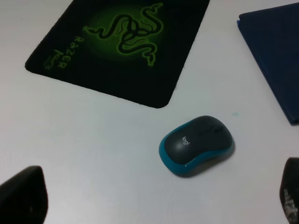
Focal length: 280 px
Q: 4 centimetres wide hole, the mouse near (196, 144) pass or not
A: Nope
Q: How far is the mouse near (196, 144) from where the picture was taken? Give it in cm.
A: 33.7 centimetres from the camera.
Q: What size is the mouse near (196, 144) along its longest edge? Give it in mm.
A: My estimate is 93 millimetres.
